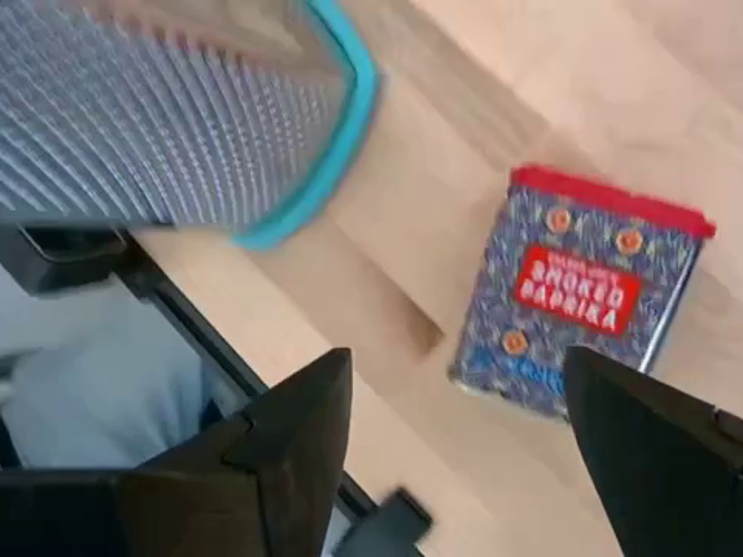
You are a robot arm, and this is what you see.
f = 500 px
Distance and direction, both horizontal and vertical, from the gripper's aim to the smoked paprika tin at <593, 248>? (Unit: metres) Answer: 0.046 to the right and 0.011 up
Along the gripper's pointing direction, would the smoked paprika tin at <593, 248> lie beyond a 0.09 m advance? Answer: no
